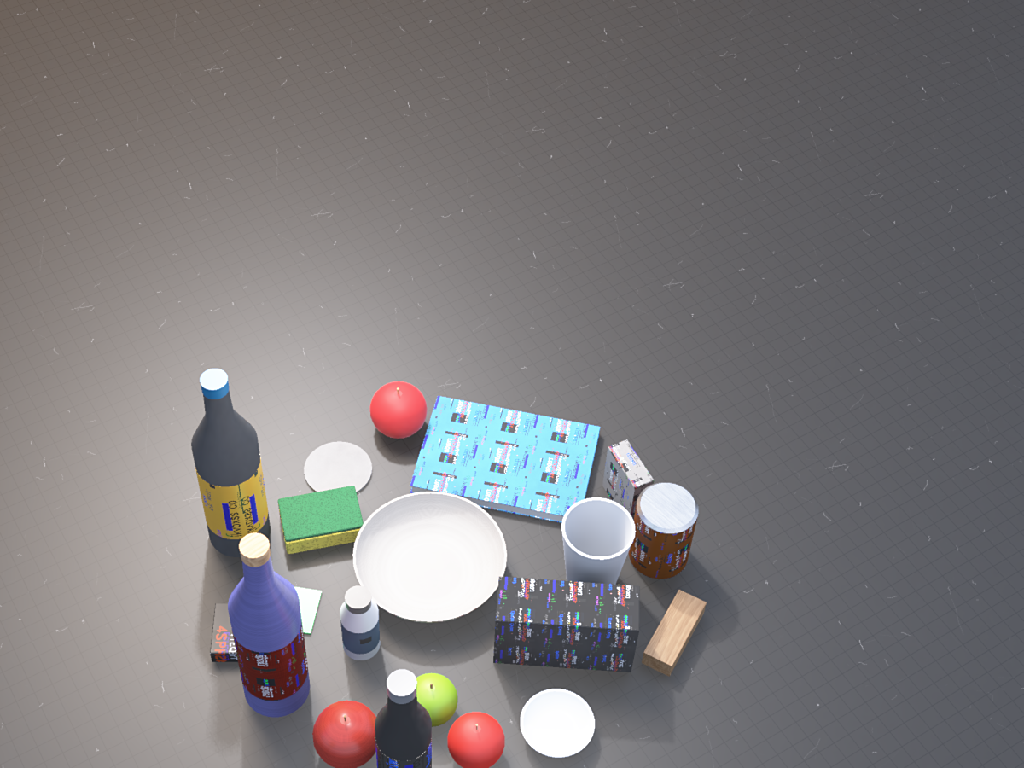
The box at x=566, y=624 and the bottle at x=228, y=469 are 0.42 meters apart.
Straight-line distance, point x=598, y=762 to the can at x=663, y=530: 0.28 meters.
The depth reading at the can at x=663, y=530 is 1.87 meters.
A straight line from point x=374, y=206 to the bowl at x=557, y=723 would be 0.87 meters long.
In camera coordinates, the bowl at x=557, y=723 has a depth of 1.82 meters.
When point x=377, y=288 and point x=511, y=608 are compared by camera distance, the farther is point x=377, y=288.
